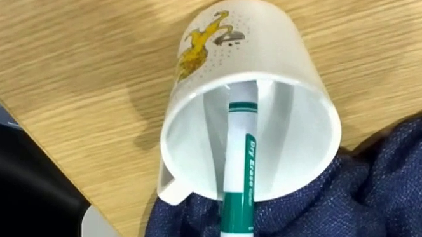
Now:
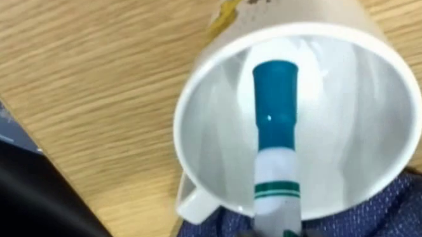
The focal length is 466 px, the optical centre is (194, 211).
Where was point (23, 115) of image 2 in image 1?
[18, 113]
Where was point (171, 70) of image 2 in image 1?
[147, 75]
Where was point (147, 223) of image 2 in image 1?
[125, 197]
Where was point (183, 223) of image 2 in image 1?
[158, 198]
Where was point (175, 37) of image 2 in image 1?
[151, 50]
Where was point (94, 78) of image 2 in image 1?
[81, 82]
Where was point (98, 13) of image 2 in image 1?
[86, 32]
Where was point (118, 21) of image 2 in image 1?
[103, 38]
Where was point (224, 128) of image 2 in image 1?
[196, 134]
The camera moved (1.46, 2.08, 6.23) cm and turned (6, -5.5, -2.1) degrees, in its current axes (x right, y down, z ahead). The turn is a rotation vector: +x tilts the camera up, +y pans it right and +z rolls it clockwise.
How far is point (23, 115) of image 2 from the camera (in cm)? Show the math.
Same point in image 1: (18, 113)
Lens distortion: small
Without the rotation = (18, 113) rotated by (-6, 5.5, 2.1) degrees = (73, 160)
Parallax in x = 73 − 23 = 50 px
Pixels from centre = 73 − 194 = -121 px
Depth = (focal length × move right − pixels from centre × move ahead) / parallax = (466 × 1.46 − (-121) × 6.23) / 50 = (680.36 − (-753.83)) / 50 = 1434.19 / 50 = 28.7 cm
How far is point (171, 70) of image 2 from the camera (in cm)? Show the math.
Same point in image 1: (147, 75)
Lens distortion: small
Without the rotation = (147, 75) rotated by (-6, 5.5, 2.1) degrees = (197, 126)
Parallax in y = 126 − 70 = 56 px
Pixels from centre = 126 − 211 = -85 px
Depth = (focal length × move down − pixels from centre × move ahead) / parallax = (466 × 2.08 − (-85) × 6.23) / 56 = (969.28 − (-529.55)) / 56 = 1498.83 / 56 = 26.8 cm
